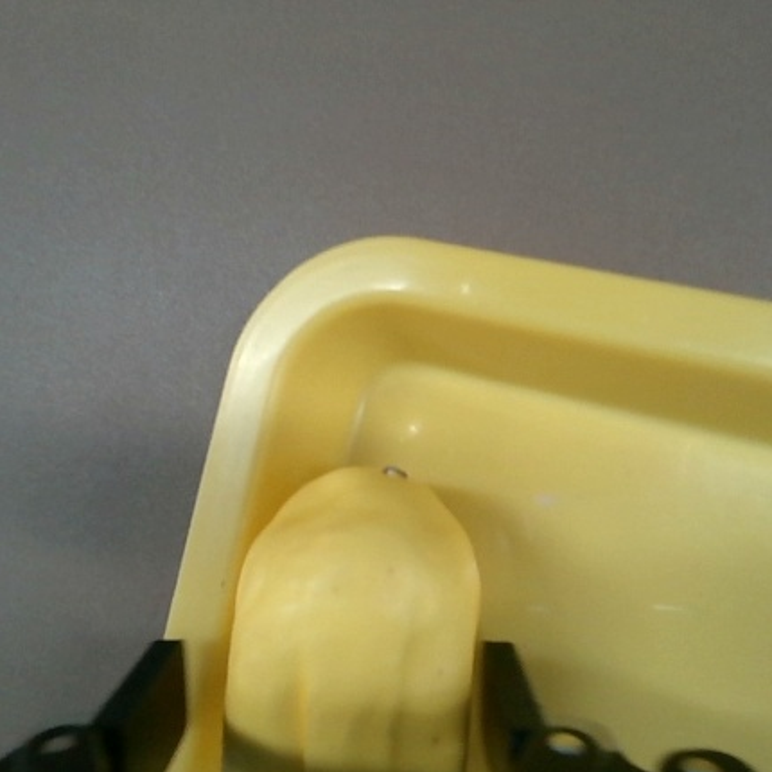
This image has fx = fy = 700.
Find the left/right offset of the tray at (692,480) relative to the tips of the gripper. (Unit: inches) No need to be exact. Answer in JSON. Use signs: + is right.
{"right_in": 3}

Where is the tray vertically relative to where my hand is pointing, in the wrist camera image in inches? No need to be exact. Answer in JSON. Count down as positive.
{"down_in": -2}

